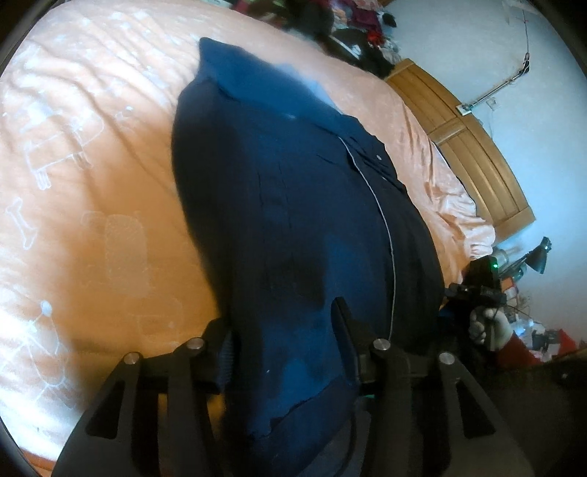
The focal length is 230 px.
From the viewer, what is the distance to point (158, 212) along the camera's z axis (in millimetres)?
107

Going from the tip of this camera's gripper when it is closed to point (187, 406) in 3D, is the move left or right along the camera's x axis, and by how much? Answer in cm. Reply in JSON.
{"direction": "left", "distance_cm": 2.8}

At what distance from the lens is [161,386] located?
57mm

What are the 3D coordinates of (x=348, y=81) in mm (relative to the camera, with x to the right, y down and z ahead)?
(258, -746, 816)

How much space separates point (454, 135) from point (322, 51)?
925 millimetres

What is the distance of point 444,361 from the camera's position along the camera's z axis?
6.0cm

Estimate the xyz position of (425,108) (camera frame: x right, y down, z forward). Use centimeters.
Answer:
(83.0, -84.9, 104.4)

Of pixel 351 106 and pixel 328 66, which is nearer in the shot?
pixel 351 106

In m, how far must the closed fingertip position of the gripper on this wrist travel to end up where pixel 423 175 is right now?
0.868

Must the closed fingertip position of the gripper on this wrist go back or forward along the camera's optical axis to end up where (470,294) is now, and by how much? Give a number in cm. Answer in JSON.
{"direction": "forward", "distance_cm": 13.0}

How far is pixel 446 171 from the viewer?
77.6 cm

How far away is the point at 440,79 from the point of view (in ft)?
3.111

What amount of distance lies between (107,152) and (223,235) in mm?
92

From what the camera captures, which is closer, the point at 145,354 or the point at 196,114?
the point at 145,354

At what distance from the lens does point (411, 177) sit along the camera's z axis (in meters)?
0.645

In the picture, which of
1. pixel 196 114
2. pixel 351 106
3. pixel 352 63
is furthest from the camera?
pixel 352 63

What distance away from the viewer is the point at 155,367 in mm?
61

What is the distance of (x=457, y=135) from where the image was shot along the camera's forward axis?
0.929 metres

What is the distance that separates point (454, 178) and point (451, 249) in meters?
0.460

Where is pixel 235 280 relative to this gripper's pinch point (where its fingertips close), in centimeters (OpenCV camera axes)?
(-3.0, -1.5, -1.2)

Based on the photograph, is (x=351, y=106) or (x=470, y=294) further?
(x=351, y=106)

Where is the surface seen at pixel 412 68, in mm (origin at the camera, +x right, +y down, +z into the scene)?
(850, -1236, 1054)

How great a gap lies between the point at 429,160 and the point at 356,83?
531mm

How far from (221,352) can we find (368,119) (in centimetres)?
80.3

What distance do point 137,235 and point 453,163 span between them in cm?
137.9

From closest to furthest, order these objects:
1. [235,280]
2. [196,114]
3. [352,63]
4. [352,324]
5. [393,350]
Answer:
[393,350], [352,324], [235,280], [196,114], [352,63]

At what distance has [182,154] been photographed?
5.19 inches
